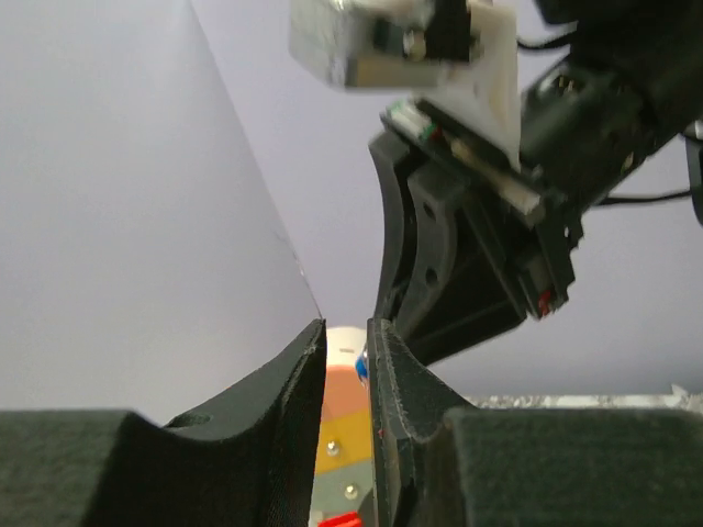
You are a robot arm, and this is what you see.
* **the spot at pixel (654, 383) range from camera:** 76.9cm
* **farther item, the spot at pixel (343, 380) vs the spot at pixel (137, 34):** the spot at pixel (137, 34)
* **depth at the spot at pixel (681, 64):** 16.9cm
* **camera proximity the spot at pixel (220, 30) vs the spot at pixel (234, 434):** the spot at pixel (234, 434)
